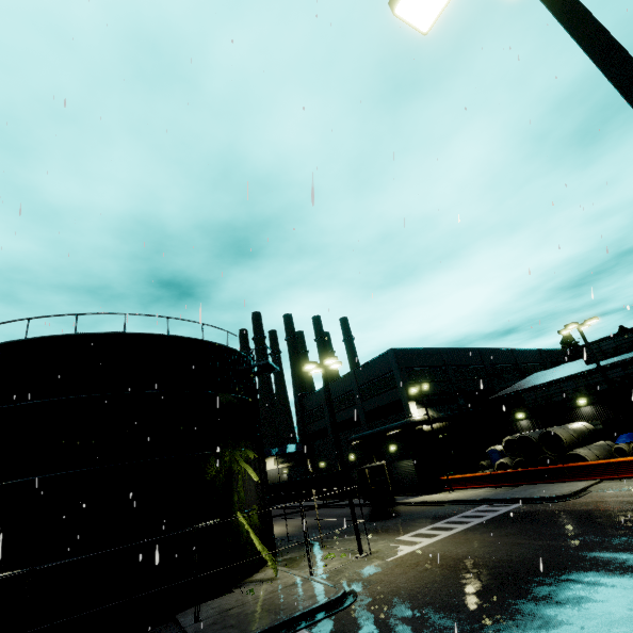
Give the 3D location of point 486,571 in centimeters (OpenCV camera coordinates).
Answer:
(608, 917, 1225)

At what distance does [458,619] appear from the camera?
9385 millimetres

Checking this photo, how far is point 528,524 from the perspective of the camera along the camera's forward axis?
17.0 meters

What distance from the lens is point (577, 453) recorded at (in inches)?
999

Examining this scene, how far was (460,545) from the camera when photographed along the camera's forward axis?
15.9 metres

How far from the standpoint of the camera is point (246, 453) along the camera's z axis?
1968 centimetres

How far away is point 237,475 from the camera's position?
18.4m

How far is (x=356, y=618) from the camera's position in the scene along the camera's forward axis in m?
10.7

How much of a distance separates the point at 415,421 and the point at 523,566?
22.7 metres

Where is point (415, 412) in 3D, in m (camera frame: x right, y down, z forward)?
(10.43, 10.32, 36.27)

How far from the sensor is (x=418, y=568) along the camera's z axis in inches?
551

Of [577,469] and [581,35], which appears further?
[577,469]

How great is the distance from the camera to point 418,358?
4062cm

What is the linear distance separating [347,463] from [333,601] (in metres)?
35.7

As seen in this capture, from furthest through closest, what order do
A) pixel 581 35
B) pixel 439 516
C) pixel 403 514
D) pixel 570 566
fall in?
pixel 403 514 → pixel 439 516 → pixel 570 566 → pixel 581 35

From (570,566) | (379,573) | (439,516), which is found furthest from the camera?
(439,516)

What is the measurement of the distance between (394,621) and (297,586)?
5.38 meters

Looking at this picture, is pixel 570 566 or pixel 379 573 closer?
pixel 570 566

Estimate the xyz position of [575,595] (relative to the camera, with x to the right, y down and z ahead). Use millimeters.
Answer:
(7122, 7681, 9414)

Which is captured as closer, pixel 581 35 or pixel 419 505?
pixel 581 35

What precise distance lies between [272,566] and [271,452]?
66294 millimetres

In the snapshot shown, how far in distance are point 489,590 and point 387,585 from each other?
3809 millimetres

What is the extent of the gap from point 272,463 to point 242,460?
6047 centimetres
